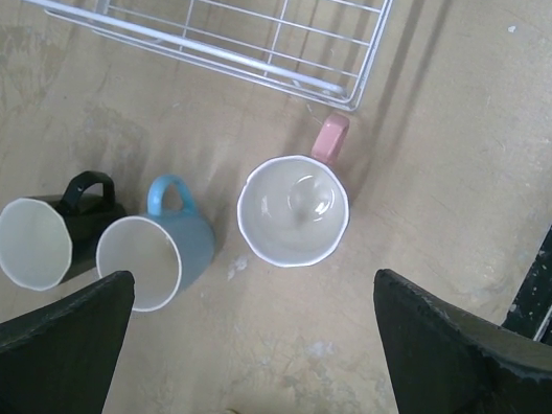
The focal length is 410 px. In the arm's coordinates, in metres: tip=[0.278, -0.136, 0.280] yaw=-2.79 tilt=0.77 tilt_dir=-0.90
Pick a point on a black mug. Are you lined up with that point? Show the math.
Black mug: at (45, 237)
Where the gripper would land, going straight down: (341, 209)
Error right in the picture ≈ -0.245 m
Error up in the picture ≈ -0.022 m
Picture right, in the arm's axes = (cos(yaw), sin(yaw)) = (cos(-2.79), sin(-2.79)) = (-0.939, -0.344)
Picture up, in the arm's axes = (-sin(yaw), cos(yaw)) = (0.344, -0.939)
Move = error right × picture right + error up × picture up = -0.245 × (-0.939, -0.344) + (-0.022) × (0.344, -0.939) = (0.222, 0.105) m
Goal = tip + move = (0.278, -0.136) + (0.222, 0.105) = (0.500, -0.031) m
Distance to move = √(0.222² + 0.105²) = 0.246 m
Lined up (within 0.02 m)? 0.246 ≥ 0.02, so no
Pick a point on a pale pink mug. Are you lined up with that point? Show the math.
Pale pink mug: at (293, 211)
Where the gripper would land, going straight down: (341, 209)
Error right in the picture ≈ -0.047 m
Error up in the picture ≈ -0.004 m
Picture right, in the arm's axes = (cos(yaw), sin(yaw)) = (cos(-2.79), sin(-2.79)) = (-0.939, -0.344)
Picture up, in the arm's axes = (-sin(yaw), cos(yaw)) = (0.344, -0.939)
Move = error right × picture right + error up × picture up = -0.047 × (-0.939, -0.344) + (-0.004) × (0.344, -0.939) = (0.043, 0.020) m
Goal = tip + move = (0.278, -0.136) + (0.043, 0.020) = (0.321, -0.116) m
Distance to move = √(0.043² + 0.020²) = 0.047 m
Lined up (within 0.02 m)? 0.047 ≥ 0.02, so no
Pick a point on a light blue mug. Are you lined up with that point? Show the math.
Light blue mug: at (156, 255)
Where the gripper would land, going straight down: (341, 209)
Error right in the picture ≈ -0.186 m
Error up in the picture ≈ -0.051 m
Picture right, in the arm's axes = (cos(yaw), sin(yaw)) = (cos(-2.79), sin(-2.79)) = (-0.939, -0.344)
Picture up, in the arm's axes = (-sin(yaw), cos(yaw)) = (0.344, -0.939)
Move = error right × picture right + error up × picture up = -0.186 × (-0.939, -0.344) + (-0.051) × (0.344, -0.939) = (0.157, 0.112) m
Goal = tip + move = (0.278, -0.136) + (0.157, 0.112) = (0.435, -0.024) m
Distance to move = √(0.157² + 0.112²) = 0.193 m
Lined up (within 0.02 m)? 0.193 ≥ 0.02, so no
